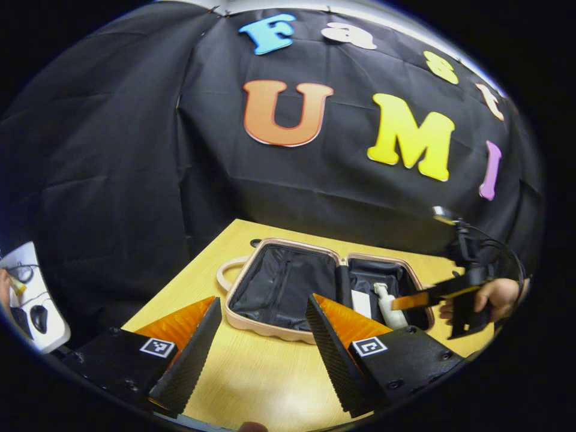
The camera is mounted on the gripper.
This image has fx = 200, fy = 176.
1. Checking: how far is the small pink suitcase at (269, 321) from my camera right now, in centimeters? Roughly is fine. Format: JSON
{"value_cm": 27}
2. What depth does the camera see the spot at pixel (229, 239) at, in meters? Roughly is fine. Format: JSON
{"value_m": 0.54}
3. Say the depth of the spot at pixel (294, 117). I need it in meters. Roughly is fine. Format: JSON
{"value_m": 0.54}
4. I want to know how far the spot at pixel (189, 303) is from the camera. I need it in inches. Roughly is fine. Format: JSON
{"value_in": 12}
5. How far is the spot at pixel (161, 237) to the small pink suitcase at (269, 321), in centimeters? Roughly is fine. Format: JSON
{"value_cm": 58}
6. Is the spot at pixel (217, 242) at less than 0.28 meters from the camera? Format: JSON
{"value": false}
